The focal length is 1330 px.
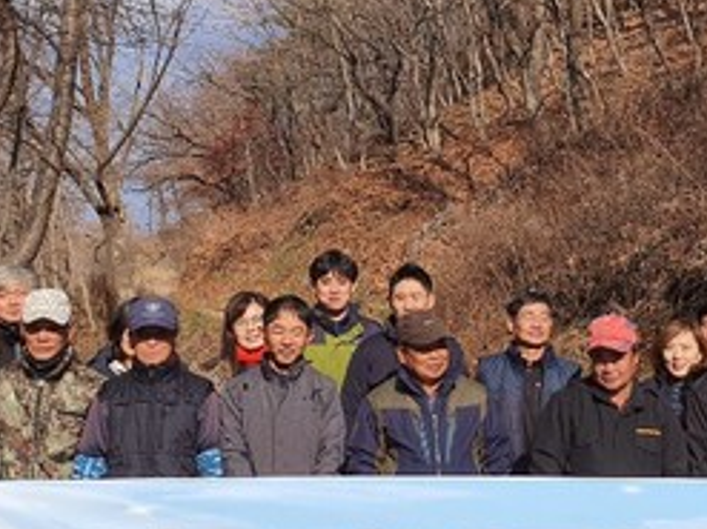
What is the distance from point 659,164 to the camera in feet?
56.4

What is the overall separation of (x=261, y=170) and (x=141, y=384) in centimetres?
4638

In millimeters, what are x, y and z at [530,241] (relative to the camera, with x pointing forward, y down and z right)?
(18061, -313, 2424)

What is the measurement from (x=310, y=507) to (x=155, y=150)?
1911 inches

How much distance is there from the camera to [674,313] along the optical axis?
574 inches

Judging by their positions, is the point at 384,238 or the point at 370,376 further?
the point at 384,238

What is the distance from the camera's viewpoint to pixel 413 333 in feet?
18.4

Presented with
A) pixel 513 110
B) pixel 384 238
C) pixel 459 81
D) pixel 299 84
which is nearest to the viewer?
pixel 384 238

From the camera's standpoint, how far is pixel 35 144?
13.8 meters

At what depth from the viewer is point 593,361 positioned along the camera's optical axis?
5465 millimetres

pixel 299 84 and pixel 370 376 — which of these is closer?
pixel 370 376

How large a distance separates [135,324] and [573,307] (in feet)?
36.9

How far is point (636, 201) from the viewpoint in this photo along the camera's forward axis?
16.7 m

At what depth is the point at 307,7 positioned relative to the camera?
1592 inches

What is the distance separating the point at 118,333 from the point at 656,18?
2858 cm

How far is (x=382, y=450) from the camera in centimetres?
570

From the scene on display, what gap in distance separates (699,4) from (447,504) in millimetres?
21369

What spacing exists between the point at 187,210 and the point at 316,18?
59.2 feet

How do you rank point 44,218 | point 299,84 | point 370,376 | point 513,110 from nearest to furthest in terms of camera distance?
point 370,376 < point 44,218 < point 513,110 < point 299,84

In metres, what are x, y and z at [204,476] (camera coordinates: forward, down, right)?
(5.57, 0.88, -0.61)

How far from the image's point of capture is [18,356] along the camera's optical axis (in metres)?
6.15

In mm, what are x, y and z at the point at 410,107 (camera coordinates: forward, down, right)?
(40389, -4774, 1752)

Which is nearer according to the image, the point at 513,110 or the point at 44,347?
the point at 44,347
